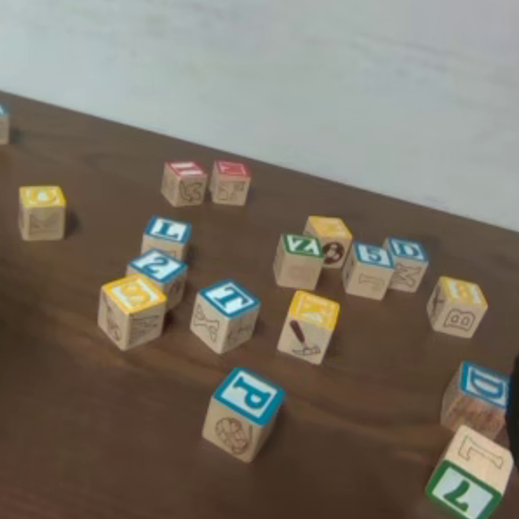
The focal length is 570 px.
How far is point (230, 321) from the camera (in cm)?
34.4
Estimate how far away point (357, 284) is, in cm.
44.1
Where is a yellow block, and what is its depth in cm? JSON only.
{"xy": [314, 310], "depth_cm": 36.1}
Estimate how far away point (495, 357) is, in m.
0.411
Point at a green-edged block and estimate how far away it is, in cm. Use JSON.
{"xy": [457, 490], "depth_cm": 28.5}
